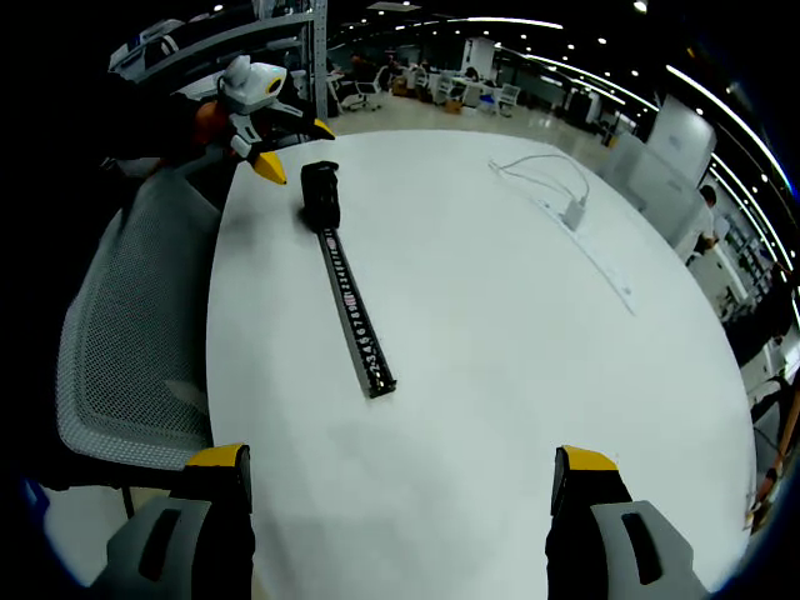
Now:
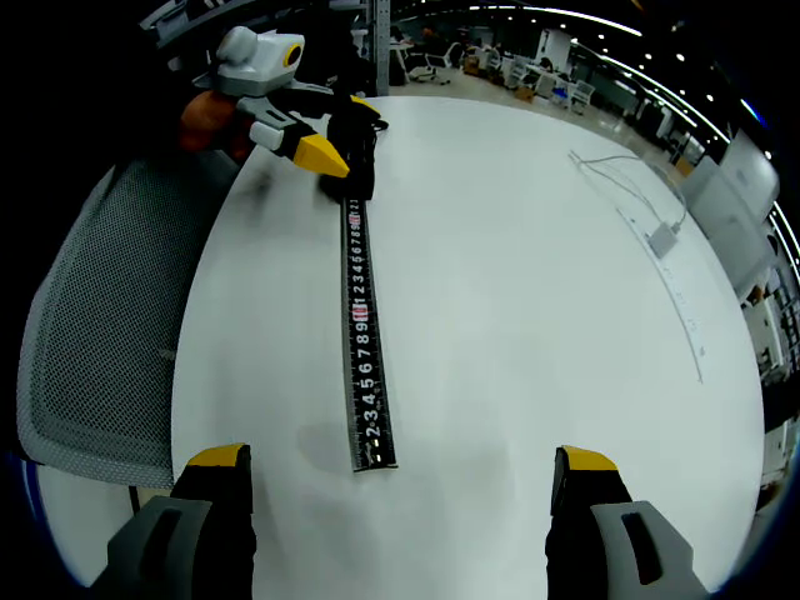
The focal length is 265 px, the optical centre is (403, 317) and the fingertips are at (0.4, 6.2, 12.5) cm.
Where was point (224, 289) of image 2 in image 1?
[234, 310]
